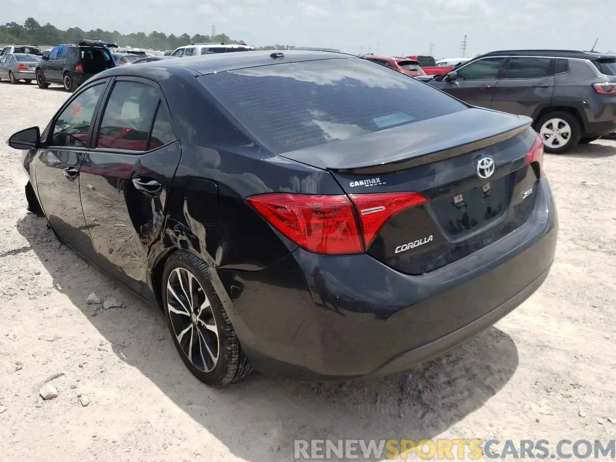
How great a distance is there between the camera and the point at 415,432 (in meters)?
2.49

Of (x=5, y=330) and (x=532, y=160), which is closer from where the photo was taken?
(x=532, y=160)

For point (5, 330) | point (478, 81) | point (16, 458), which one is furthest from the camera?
point (478, 81)

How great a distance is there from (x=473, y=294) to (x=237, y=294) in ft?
3.38

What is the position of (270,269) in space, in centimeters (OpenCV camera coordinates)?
(-15, 16, 217)

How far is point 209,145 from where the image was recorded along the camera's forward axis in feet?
8.21

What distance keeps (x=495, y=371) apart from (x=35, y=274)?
11.7 ft

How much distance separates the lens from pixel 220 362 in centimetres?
263

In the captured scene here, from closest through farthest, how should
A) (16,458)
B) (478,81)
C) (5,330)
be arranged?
(16,458) < (5,330) < (478,81)

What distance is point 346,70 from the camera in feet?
10.6

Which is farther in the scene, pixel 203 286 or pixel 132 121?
pixel 132 121

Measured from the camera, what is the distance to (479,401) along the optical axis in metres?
2.67

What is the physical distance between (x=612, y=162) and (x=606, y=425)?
6.76m

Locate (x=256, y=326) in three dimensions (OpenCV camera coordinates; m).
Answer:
(-0.23, 0.42, 2.31)

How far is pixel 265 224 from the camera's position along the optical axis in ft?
7.10

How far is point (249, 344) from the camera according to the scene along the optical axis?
2393 millimetres

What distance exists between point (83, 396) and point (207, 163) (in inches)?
56.8

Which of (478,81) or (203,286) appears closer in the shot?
(203,286)

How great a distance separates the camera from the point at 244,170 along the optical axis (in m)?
2.28

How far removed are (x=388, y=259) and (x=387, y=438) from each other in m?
0.93

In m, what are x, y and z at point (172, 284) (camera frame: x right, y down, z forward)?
(-0.74, 0.29, 2.89)

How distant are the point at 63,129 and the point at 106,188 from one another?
1159 millimetres

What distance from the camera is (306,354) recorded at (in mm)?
2188
